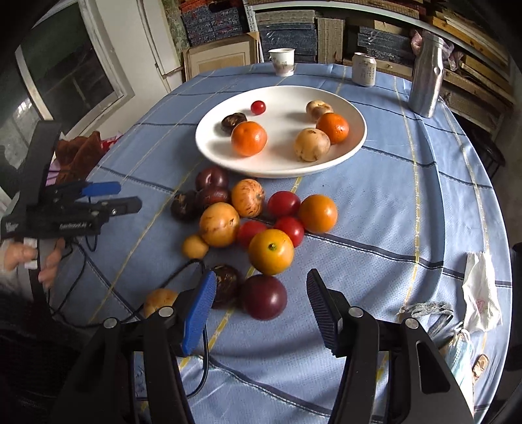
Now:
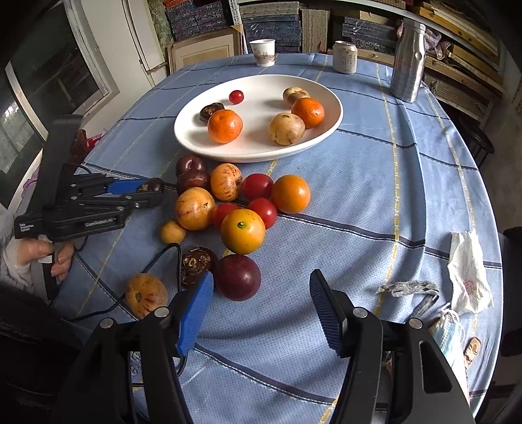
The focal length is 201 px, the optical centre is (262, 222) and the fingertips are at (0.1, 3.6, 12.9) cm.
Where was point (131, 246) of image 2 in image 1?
[149, 257]
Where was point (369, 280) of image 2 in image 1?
[390, 301]
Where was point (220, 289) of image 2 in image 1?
[245, 308]
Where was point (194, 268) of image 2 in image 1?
[219, 287]
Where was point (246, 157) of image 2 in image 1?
[271, 172]
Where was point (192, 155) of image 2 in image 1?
[214, 167]
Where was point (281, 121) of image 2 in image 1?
[307, 137]
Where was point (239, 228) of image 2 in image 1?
[269, 250]
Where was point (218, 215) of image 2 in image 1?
[244, 233]
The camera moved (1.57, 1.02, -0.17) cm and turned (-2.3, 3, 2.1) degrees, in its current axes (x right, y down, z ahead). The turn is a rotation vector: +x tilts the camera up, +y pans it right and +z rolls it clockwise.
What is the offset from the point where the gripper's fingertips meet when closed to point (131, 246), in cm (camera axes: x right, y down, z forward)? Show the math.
Match in image 1: (149, 257)
Lens distortion: too large to triangulate
Depth by eye ≈ 21.4 cm
Right of the camera ≈ -16.5 cm
Down from the camera ≈ 3.0 cm
Offset = (right, down, depth) − fingertips = (-16.5, 3.0, 21.4) − (0.1, 3.6, 12.9) = (-16.6, -0.6, 8.5) cm
Would closing now pinch that exact spot? no
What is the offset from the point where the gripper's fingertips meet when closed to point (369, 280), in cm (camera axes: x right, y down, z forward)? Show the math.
Match in image 1: (390, 301)
Lens distortion: too large to triangulate
Depth by eye ≈ 15.6 cm
Right of the camera ≈ 9.5 cm
Down from the camera ≈ 5.1 cm
Offset = (right, down, depth) − fingertips = (9.5, 5.1, 15.6) − (0.1, 3.6, 12.9) = (9.4, 1.5, 2.7) cm
Would closing now pinch that exact spot? no
